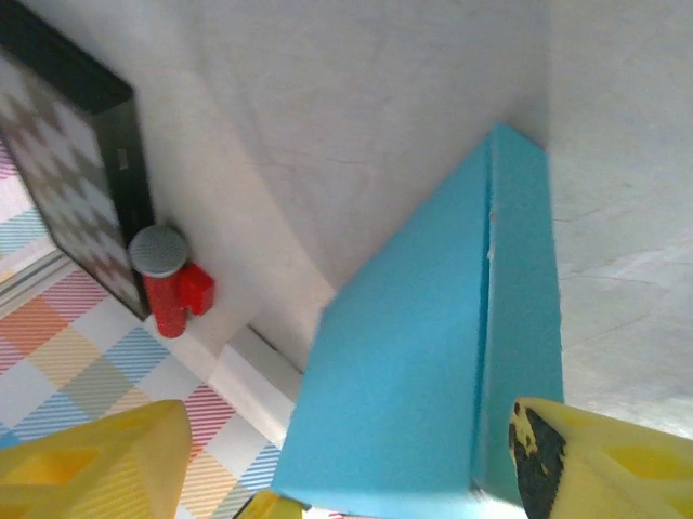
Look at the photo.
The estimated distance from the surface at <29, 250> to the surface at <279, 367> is 60.9 centimetres.
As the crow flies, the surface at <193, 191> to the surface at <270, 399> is 25.7 centimetres.
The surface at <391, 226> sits 24.8 centimetres from the camera.
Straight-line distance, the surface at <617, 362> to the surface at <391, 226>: 13.7 centimetres.
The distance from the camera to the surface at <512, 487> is 9.8 centimetres.
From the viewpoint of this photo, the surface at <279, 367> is 46.2 centimetres away.
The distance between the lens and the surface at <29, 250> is 77.4 centimetres.
